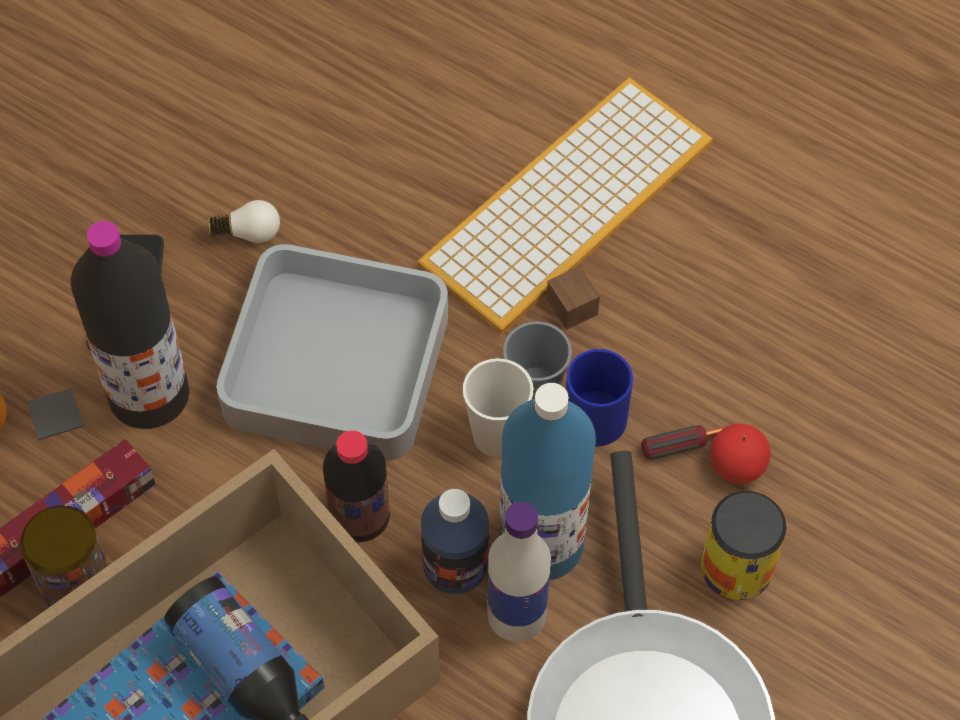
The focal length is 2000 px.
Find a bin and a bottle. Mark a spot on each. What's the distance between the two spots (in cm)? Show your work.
Bin: pixel (333, 350), depth ≈ 219.4 cm
Bottle: pixel (130, 329), depth ≈ 197.2 cm
Difference across the image ≈ 18.5 cm
Depth difference = 219.4 - 197.2 = 22.2 cm
Distance = sqrt(difference across the image^2 + depth difference^2) = sqrt(18.5^2 + 22.2^2) = 28.9 cm
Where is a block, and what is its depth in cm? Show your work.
Pixel: (573, 297)
Edge pixels: (561, 274), (584, 320)
Apparent size = sqrt((584 - 561)^2 + (320 - 274)^2) = 51 px
Actual size ≈ 5.7 cm
Distance from the camera = focal length * actual size / apparent size = 2000 * 5.7 / 51 = 223.5 cm
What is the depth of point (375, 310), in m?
2.219
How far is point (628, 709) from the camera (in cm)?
198.7
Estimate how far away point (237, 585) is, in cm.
205.4
